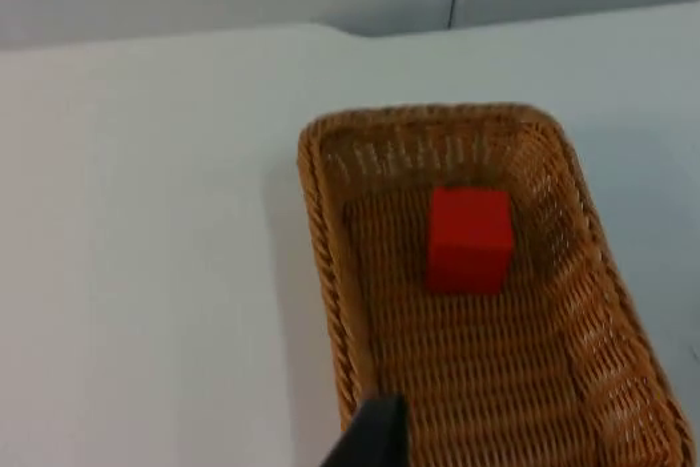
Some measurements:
Query: Does the red cube at (471,217) have to shift right or left so it's in the horizontal middle of the photo?
Result: Left
Query: Quick check: is the red cube at (471,217) less than 10 cm wide? Reply YES or NO.
Result: YES
Query: The location of the red cube at (471,217): how do I move the basket at (546,417) there, using the camera's left/right, up/down and forward/back? A rough figure will do.
Result: Left by 4 cm, up by 12 cm, forward by 2 cm
